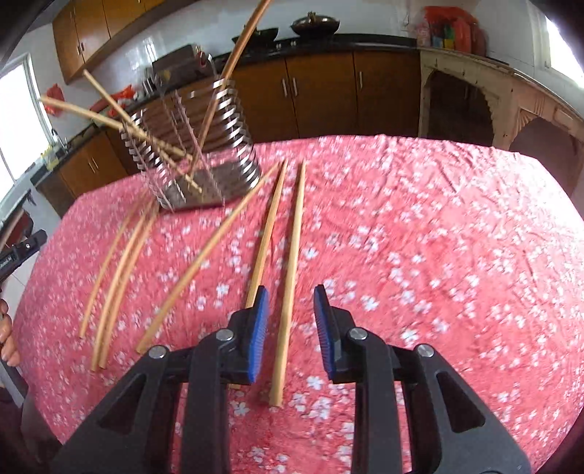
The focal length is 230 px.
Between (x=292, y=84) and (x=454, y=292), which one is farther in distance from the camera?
(x=292, y=84)

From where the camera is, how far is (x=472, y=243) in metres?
0.159

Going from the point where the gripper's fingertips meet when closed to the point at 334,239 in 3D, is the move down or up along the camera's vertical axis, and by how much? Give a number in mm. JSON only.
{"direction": "up", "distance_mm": 35}

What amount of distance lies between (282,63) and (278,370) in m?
1.335

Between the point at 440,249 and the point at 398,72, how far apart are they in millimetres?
1302

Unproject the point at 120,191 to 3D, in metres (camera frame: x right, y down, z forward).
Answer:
(-0.352, -0.095, 0.357)

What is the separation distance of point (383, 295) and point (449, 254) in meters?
0.075

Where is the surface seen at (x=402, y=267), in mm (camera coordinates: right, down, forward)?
(87, 23, 160)

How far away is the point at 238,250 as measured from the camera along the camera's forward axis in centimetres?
20.0

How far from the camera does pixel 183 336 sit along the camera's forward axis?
149mm

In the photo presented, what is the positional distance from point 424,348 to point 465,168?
294mm

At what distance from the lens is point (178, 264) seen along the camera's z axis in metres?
0.200

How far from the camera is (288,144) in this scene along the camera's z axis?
12.68 inches

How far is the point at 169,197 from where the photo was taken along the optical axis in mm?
251

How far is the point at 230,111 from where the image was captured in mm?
183

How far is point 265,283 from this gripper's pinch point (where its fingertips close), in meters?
0.048

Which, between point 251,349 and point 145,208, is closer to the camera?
point 251,349

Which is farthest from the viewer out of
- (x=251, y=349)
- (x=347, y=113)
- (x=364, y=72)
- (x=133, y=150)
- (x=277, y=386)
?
(x=347, y=113)

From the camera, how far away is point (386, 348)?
0.067m

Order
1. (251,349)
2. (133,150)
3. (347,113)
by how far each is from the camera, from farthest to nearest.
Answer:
(347,113)
(133,150)
(251,349)

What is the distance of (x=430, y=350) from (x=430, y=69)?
1.311 metres

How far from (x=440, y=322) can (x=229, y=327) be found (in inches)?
5.42

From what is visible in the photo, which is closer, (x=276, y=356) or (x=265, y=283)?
(x=276, y=356)

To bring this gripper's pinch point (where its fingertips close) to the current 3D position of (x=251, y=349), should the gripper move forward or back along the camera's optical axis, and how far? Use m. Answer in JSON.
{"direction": "back", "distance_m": 0.057}

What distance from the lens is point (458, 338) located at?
112 mm

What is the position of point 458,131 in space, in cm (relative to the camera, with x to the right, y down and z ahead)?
(76.6, -48.8, 72.7)

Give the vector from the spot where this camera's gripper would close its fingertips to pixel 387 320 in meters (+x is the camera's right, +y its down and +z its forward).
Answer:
(0.064, 0.020, 0.006)
